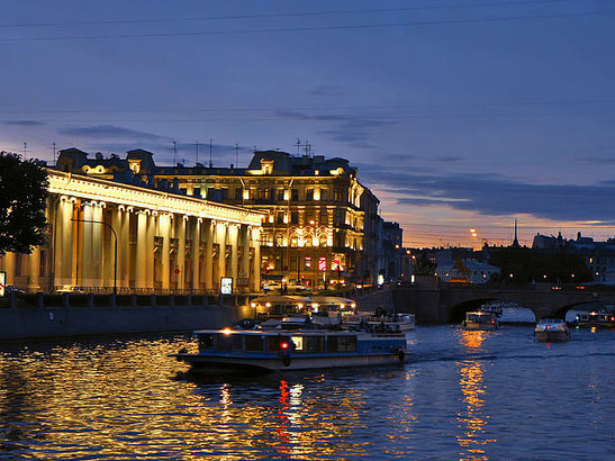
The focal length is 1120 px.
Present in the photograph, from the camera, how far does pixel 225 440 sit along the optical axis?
1524 inches

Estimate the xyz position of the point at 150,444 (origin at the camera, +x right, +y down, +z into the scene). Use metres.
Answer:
(-5.20, 7.07, 37.14)

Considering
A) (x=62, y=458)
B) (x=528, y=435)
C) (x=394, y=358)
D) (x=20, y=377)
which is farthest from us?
(x=394, y=358)

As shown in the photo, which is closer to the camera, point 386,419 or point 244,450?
point 244,450

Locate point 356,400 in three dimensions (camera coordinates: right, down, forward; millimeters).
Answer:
(2277, 7845, 51952)

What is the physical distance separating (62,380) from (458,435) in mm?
22556

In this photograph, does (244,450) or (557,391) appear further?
(557,391)

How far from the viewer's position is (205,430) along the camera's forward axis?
4098 centimetres

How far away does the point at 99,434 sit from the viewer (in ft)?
128

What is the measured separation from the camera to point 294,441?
128 feet

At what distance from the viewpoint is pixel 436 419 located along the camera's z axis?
149 feet

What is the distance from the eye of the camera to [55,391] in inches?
1994

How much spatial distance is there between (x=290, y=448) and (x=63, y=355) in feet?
114

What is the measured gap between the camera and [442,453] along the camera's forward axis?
36827 millimetres

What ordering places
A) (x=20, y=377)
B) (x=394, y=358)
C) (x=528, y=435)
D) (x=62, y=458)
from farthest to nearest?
(x=394, y=358) > (x=20, y=377) > (x=528, y=435) > (x=62, y=458)

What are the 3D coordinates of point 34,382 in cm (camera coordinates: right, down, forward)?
(-1305, 728, 5355)

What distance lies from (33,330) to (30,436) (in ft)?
136

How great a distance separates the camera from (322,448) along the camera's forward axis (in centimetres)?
3778

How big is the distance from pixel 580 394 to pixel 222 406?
19451 mm

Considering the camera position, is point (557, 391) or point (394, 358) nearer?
point (557, 391)

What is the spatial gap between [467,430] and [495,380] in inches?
858

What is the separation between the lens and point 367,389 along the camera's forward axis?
57.3 meters

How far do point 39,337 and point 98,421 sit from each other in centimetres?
3866
